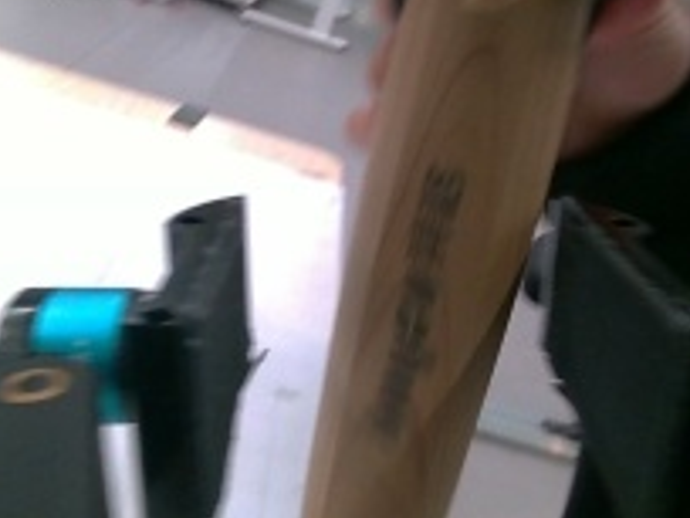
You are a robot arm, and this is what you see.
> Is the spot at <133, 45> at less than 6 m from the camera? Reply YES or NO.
YES
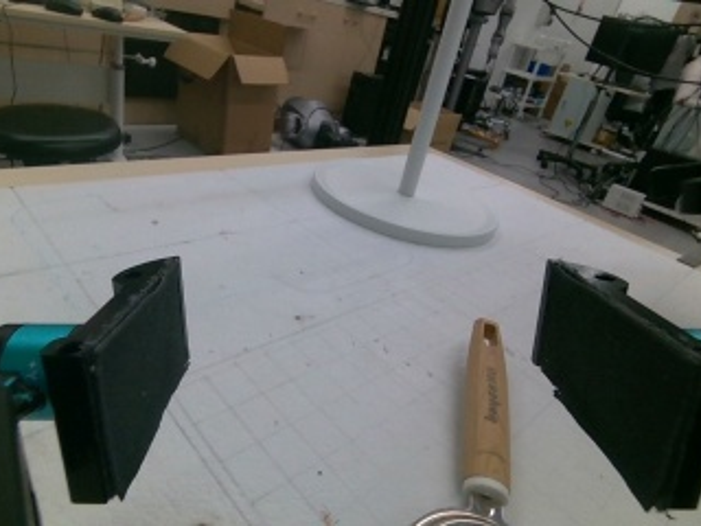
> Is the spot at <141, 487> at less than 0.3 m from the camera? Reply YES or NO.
YES
